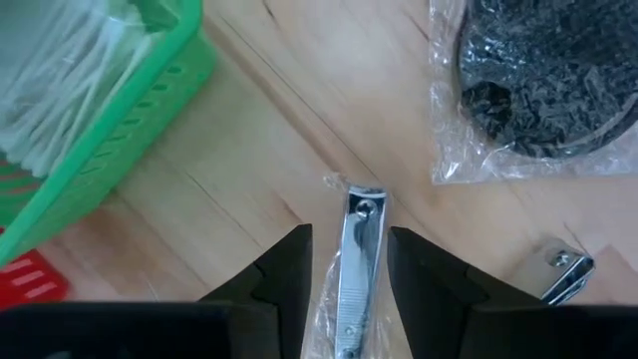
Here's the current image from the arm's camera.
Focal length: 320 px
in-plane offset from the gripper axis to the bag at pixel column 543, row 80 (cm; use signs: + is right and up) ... [7.2, 4.9]
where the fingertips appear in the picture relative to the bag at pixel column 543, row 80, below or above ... below
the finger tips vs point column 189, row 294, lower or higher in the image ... higher
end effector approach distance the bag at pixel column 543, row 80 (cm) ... 2.8
